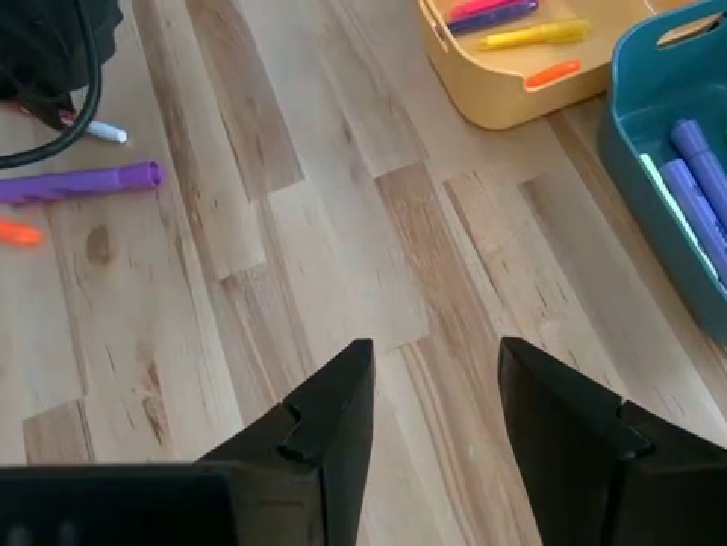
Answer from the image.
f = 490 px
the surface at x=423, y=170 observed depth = 34.8 cm.
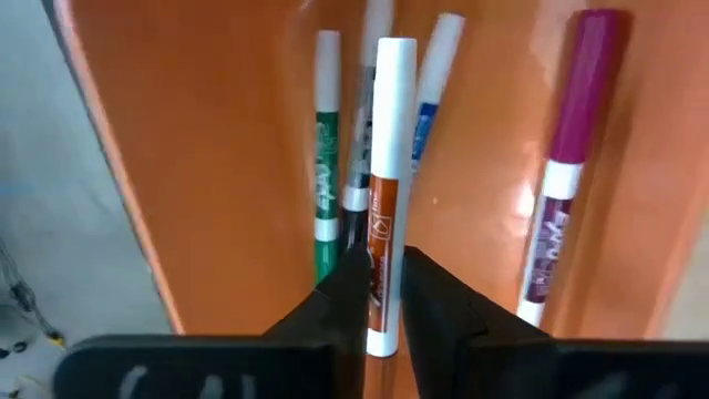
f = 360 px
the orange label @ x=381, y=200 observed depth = 8.8 cm.
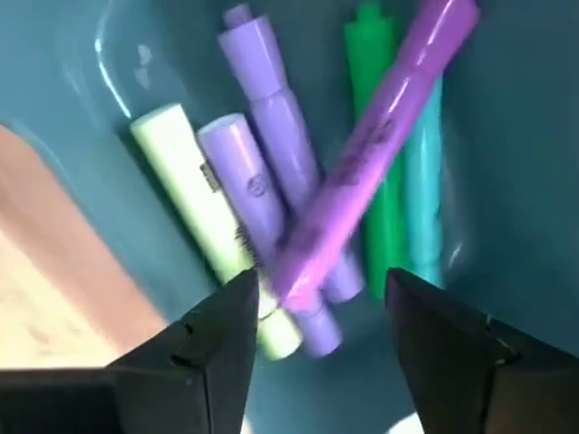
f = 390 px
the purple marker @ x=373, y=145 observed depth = 13.7 cm.
